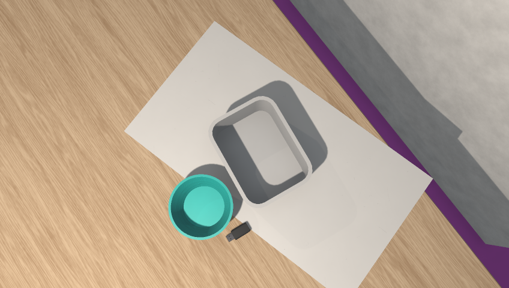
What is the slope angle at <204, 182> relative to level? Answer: 72°
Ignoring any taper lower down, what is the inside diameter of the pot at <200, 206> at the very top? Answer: 101 millimetres
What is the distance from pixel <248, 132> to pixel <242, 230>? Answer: 178 millimetres
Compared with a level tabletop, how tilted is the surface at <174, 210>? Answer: 73°
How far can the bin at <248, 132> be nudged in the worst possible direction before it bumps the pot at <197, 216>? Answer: 14 millimetres
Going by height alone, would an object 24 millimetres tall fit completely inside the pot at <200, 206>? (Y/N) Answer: Y
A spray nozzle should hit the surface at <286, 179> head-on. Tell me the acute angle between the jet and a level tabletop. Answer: 90°
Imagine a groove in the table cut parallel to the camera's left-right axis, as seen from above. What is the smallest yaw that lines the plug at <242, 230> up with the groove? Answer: 31°
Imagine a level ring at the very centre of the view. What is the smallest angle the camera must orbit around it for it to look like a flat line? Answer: 81°
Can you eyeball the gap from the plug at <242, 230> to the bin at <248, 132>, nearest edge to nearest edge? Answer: 30 millimetres
